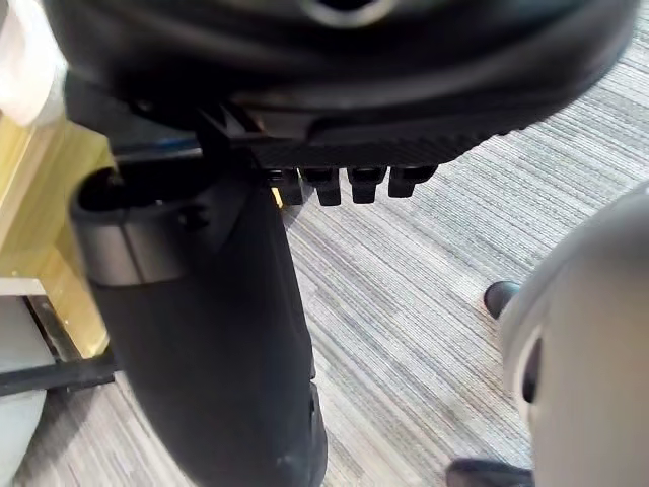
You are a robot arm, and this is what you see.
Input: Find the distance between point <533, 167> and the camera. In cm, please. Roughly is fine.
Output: 50 centimetres.
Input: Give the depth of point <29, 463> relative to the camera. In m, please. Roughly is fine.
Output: 0.96 metres.
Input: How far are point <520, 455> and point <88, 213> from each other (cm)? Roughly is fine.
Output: 62 centimetres.
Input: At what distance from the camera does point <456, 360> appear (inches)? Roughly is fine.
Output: 20 inches.
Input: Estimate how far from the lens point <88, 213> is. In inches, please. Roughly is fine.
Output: 2 inches.
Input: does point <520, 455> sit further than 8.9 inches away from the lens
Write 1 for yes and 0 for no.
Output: 1
